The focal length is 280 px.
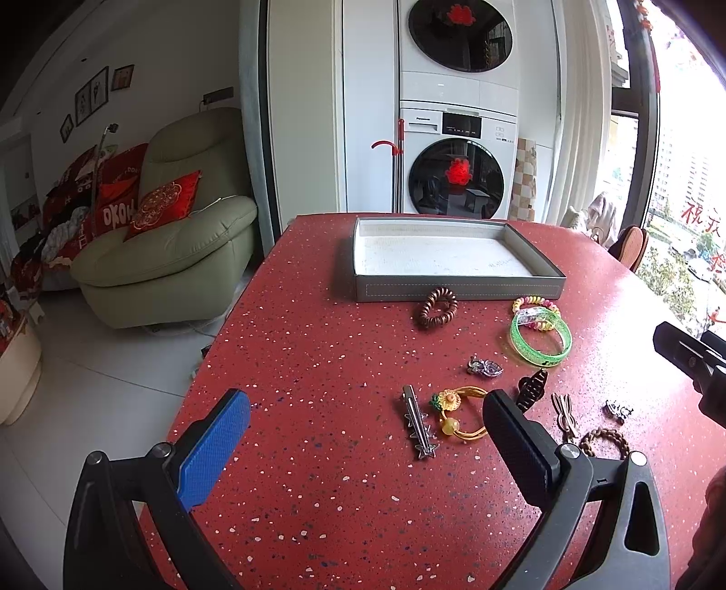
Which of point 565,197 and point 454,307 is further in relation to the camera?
point 565,197

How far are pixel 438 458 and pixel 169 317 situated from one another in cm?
118.9

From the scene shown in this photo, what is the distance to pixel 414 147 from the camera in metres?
1.16

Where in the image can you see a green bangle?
[541,338]

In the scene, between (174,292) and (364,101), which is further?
(364,101)

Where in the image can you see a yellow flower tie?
(456,413)

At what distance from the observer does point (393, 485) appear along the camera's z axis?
0.16 meters

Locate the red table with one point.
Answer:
(318, 363)

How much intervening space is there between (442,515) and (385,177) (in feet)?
4.61

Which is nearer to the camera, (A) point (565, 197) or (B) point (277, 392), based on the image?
(B) point (277, 392)

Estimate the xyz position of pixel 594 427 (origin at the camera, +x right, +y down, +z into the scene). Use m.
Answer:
(0.208, 0.107, 0.175)

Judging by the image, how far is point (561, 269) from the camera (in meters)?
0.41

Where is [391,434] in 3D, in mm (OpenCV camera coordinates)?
(20, 94, 198)

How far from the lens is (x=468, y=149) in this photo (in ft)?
3.71

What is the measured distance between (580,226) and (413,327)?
3.099 ft

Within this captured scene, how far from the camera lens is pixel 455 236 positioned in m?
0.49

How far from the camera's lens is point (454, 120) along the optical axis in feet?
3.44

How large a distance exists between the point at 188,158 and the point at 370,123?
3.368ft

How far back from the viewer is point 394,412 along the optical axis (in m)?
0.21

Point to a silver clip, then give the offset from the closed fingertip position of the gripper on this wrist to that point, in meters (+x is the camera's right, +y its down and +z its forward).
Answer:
(420, 429), offset (0.041, 0.053, 0.061)

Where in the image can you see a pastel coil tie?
(536, 301)

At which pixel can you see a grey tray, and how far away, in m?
(458, 291), 0.324 m

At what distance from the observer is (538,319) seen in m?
0.28
